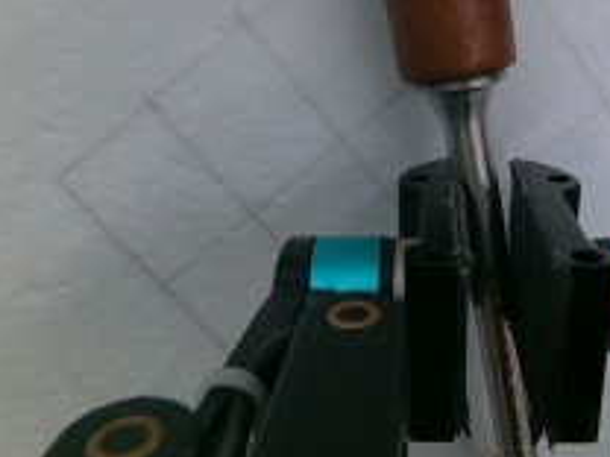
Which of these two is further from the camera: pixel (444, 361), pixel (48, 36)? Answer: Pixel (48, 36)
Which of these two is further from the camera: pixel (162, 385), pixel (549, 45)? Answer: Pixel (162, 385)
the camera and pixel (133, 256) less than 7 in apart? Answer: Yes
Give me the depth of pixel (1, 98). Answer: About 4.2 in
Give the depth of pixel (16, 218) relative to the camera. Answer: About 4.4 in
